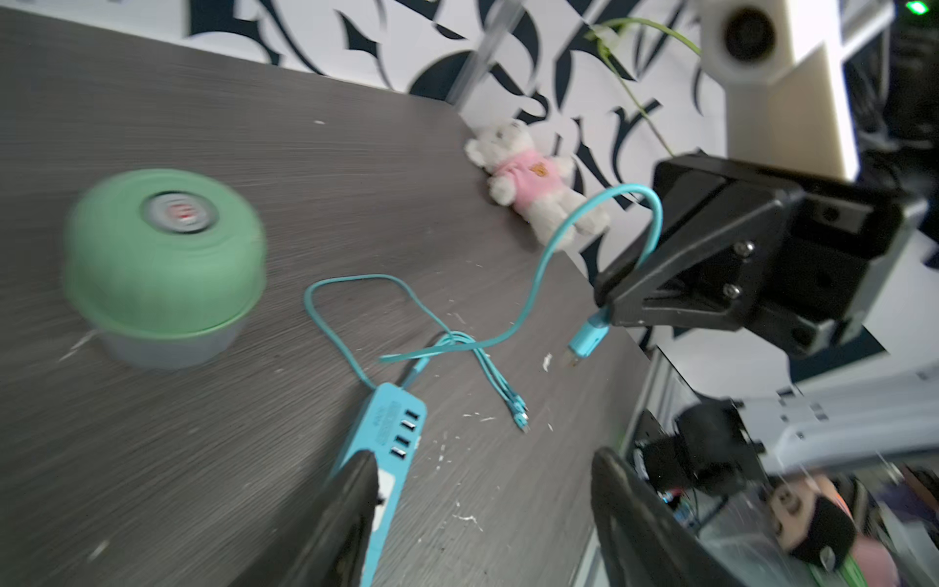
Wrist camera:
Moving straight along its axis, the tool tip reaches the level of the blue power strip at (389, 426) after 12.8 cm.
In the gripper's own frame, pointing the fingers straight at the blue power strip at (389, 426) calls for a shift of 7.3 cm to the left and 13.2 cm down.
